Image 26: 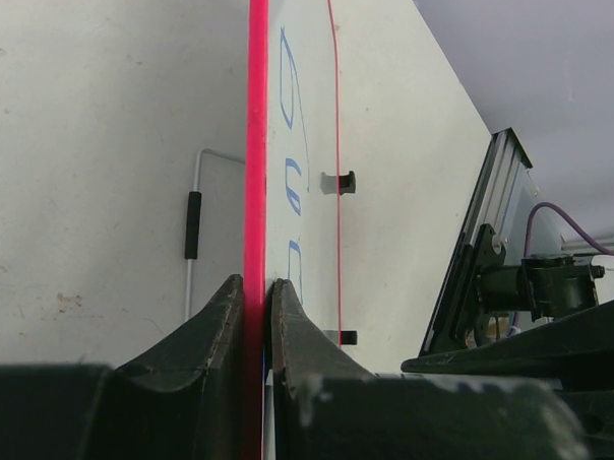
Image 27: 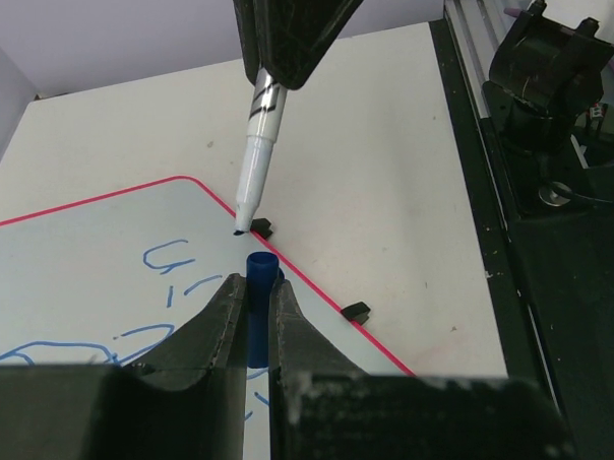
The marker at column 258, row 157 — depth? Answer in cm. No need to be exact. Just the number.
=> 13
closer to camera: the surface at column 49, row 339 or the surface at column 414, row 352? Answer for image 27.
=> surface at column 49, row 339
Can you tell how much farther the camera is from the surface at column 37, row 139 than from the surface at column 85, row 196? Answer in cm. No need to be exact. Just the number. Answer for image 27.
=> 10
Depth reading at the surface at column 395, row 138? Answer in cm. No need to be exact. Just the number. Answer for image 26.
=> 55
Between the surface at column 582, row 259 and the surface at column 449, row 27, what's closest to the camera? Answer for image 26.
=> surface at column 582, row 259
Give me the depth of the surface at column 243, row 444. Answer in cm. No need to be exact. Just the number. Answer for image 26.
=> 10
